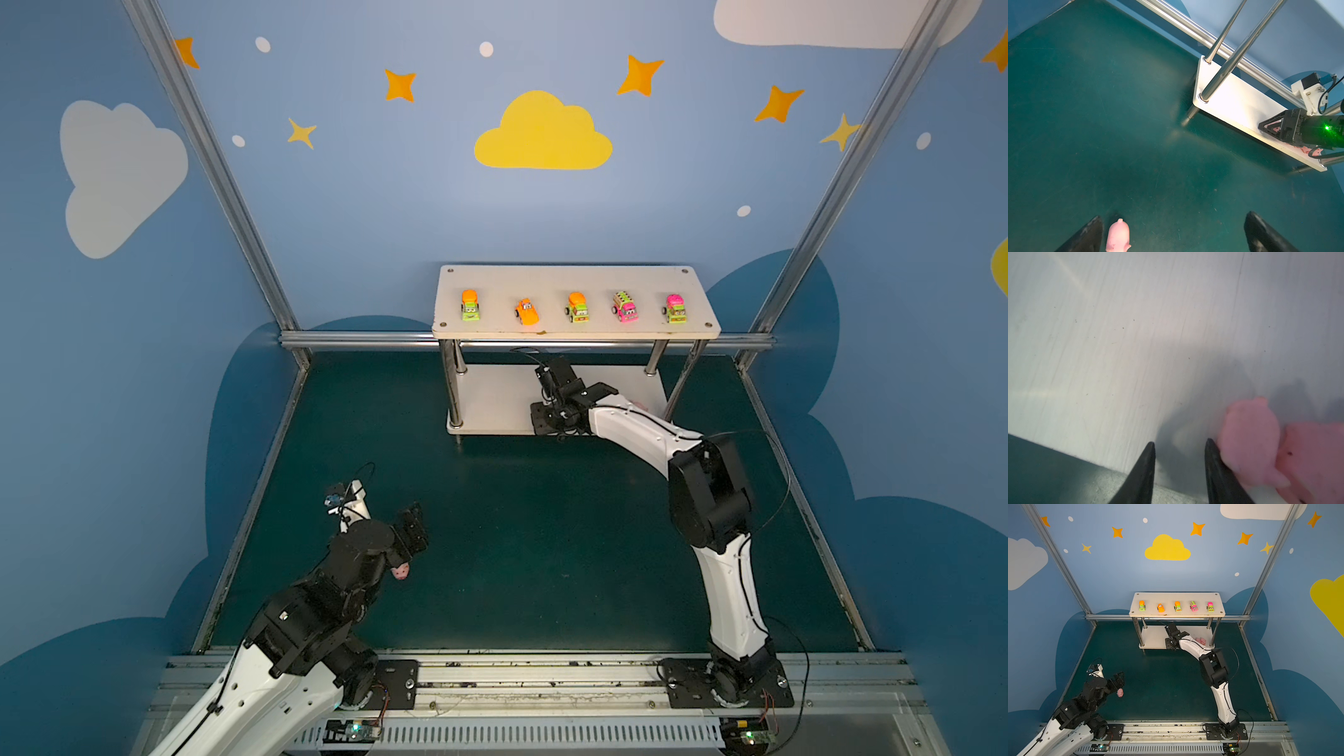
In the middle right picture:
Query: How much distance separates the camera from the pink pig at pixel <1249, 437> in centimeters? Just the number.
Result: 7.4
Query: What's the distance from my viewpoint to point <1095, 335> in centimeters? Just the number.
Result: 11.1
Query: Let me know whether point <1296, 467> is farther from the camera than 4 cm.
Result: yes
Query: what is distance between the pink pig at pixel <1249, 437> and point <1156, 283>
Give it in centimeters. Just the number.
Result: 12.0
